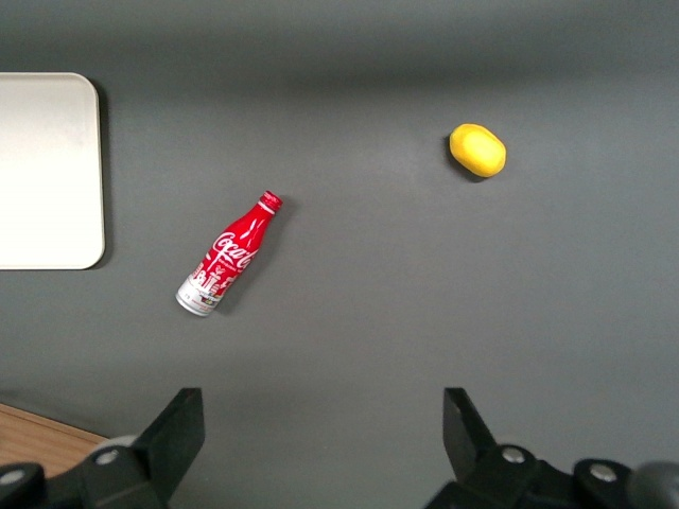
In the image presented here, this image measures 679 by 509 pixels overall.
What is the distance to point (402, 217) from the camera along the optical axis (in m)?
0.581

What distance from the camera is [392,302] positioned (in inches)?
23.19

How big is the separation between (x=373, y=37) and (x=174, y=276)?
43.8 centimetres

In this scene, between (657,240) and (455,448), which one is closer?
(455,448)

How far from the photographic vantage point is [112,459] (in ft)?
0.318

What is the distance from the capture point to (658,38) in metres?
0.565

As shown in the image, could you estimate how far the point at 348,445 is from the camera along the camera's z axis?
1.979ft

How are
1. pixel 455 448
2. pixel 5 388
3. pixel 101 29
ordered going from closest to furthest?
1. pixel 455 448
2. pixel 101 29
3. pixel 5 388

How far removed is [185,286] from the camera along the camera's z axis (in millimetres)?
545

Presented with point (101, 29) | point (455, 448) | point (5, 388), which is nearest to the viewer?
point (455, 448)

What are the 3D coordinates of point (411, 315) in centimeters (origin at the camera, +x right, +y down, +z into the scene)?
(9.6, 8.7, 59.0)

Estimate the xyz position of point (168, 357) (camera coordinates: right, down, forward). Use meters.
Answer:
(-0.257, 0.150, 0.594)

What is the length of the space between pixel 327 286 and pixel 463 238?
206 mm

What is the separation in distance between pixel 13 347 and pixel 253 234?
1.312 feet

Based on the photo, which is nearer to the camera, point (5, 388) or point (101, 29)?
point (101, 29)

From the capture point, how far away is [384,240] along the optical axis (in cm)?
58.3

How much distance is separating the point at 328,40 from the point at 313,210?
23.5cm

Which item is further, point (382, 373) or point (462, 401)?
point (382, 373)

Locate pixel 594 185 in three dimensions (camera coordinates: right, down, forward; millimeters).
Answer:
(357, -100, 578)

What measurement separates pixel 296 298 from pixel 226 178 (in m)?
0.197

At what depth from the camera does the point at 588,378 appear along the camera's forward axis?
59.8cm

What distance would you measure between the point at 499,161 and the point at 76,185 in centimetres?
58.8

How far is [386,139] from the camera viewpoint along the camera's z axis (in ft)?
1.879
